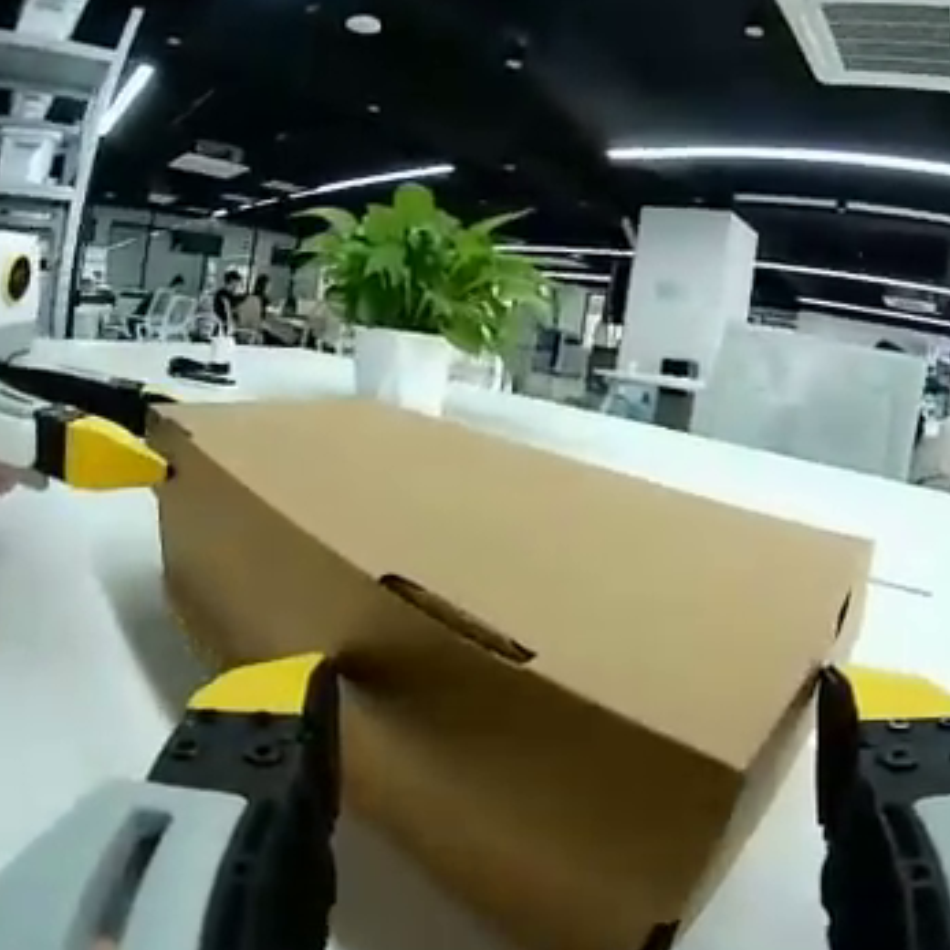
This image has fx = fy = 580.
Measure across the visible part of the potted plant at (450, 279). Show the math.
Real span ≈ 25.4 cm
Edges: (348, 321), (513, 255)
Apparent span = √((513 - 348)² + (321 - 255)²) = 178 px
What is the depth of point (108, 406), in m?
0.237
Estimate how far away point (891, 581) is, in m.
0.411
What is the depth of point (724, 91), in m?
3.104
